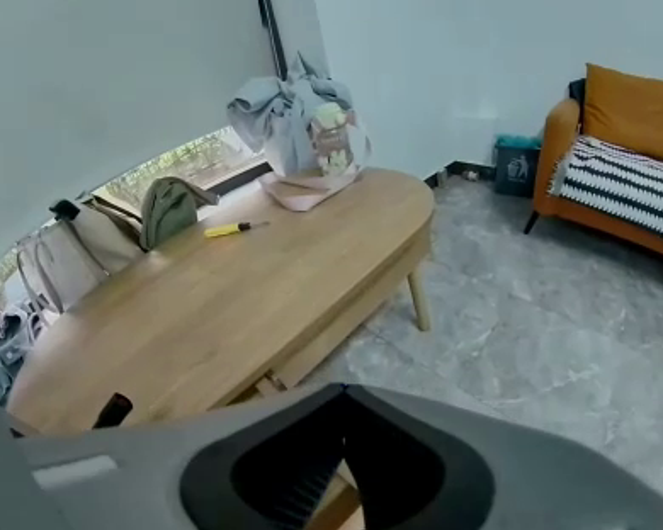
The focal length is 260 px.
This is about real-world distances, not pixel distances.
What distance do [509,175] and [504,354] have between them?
3.446 ft

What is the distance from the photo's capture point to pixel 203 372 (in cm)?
27.3

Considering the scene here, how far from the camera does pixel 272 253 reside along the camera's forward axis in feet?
1.42

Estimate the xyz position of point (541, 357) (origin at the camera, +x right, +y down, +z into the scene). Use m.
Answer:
(0.582, 0.263, 0.569)

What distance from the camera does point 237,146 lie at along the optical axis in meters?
1.06

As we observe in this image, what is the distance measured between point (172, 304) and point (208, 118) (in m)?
0.73

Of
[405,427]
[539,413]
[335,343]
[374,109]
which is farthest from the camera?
[374,109]

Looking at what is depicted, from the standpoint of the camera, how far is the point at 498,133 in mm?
1227

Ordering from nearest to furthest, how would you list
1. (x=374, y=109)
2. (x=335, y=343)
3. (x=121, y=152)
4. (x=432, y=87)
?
(x=335, y=343), (x=121, y=152), (x=374, y=109), (x=432, y=87)

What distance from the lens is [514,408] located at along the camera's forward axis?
0.50 m

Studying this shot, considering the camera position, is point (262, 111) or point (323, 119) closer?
point (323, 119)

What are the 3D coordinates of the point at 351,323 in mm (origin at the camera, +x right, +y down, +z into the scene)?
(29, 90, 389)

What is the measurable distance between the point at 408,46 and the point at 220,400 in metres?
1.36

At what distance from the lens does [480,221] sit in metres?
1.11

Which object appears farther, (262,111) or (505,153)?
(505,153)

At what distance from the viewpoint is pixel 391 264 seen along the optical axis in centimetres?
39.2

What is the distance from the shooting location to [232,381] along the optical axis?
10.19 inches

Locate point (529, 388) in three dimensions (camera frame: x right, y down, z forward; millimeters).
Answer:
(505, 322, 521)

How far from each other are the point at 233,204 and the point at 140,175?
49.2cm

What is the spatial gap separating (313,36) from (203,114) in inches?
18.03

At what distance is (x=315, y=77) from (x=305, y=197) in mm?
479

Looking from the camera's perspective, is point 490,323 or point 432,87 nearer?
point 490,323

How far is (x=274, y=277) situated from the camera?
0.38m
